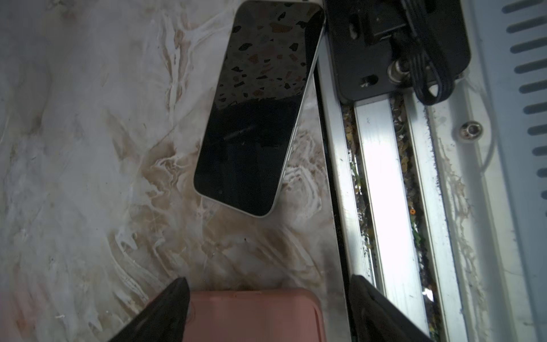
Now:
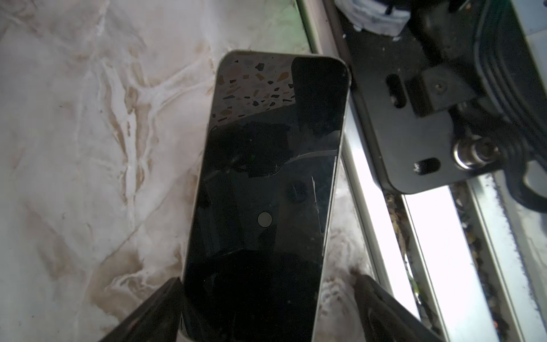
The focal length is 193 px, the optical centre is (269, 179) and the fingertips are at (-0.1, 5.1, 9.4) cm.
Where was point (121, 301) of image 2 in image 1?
[160, 175]
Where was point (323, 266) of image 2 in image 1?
[290, 152]
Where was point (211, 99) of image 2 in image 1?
[229, 37]
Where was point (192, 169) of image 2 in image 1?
[212, 87]
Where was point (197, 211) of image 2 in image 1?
[211, 113]
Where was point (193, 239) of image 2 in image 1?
[208, 128]
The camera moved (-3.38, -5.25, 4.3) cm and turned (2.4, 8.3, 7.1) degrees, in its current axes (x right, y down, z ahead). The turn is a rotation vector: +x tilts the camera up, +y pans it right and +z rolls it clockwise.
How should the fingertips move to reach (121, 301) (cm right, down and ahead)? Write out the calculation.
Match in image 1: (160, 175)
Lens distortion: small, but non-square pixels can throw off triangulation
Estimated depth: about 11.9 cm
Right of the camera: about -9.2 cm
Down from the camera: about 7.0 cm
Offset = (right, down, depth) - fingertips = (-9.2, 7.0, 11.9) - (-0.1, 5.1, 9.4) = (-9.1, 1.9, 2.5) cm
If I closed now, would that point be between the fingertips? no
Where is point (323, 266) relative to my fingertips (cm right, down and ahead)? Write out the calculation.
Match in image 1: (290, 152)
Lens distortion: small
Without the rotation = (290, 152) rotated by (-2.4, -8.3, -7.1) degrees = (259, 160)
Shift in y = 160 - 266 = -106 px
Pixels from centre = 160 - 179 = -19 px
Depth = (focal length * move down - pixels from centre * move ahead) / shift = (193 * (-5.25) - (-19) * 4.3) / (-106) = (-1013.25 - (-81.7)) / (-106) = -931.55 / (-106) = 8.8 cm
Right of the camera: about 2.4 cm
Down from the camera: about 3.7 cm
Offset = (right, down, depth) - fingertips = (2.4, 3.7, 8.8) - (-0.1, 5.1, 9.4) = (2.5, -1.4, -0.6) cm
If I closed now, would that point be between the fingertips? maybe
